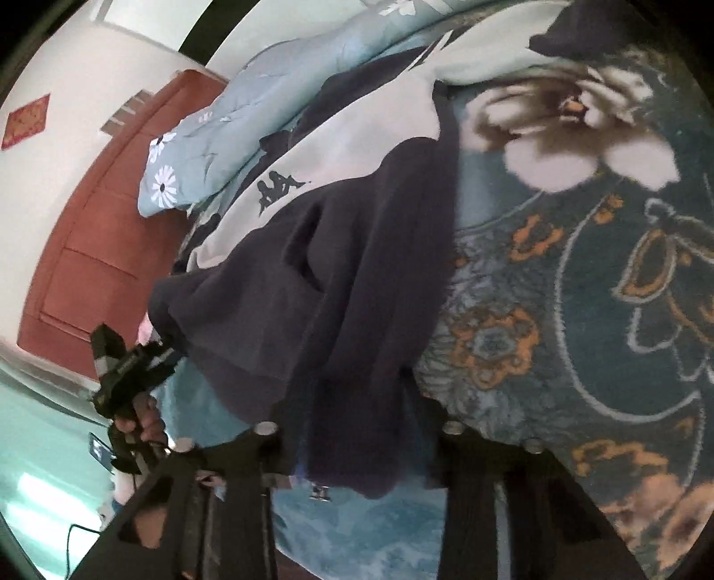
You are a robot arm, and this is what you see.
At what distance from the camera does the dark logo at pixel (279,188) appear?
Answer:
The depth is 10.7 in.
The jacket at pixel (321,268) — depth?
Answer:
The jacket at pixel (321,268) sits about 6.4 in away.
Find the distance between the spot at pixel (379,105) and the camera.
Answer:
Estimated at 7.4 in.
Could you estimate how far the spot at pixel (540,408) is from the camera?
Answer:
Its depth is about 3.1 in.
Which is nearer to the camera, would you say: the spot at pixel (411,348) or the spot at pixel (151,346)?
Answer:
It looks like the spot at pixel (411,348) is nearer.
In this picture, how far from the camera is the spot at pixel (568,180)?
Answer:
The camera is 3.4 in from the spot at pixel (568,180).
Distance, the dark logo at pixel (279,188) to the jacket at pixel (321,268)?
Answer:
My estimate is 6.5 in.
How far is the spot at pixel (447,314) to the spot at pixel (151,346)?
Answer:
About 13.3 in.
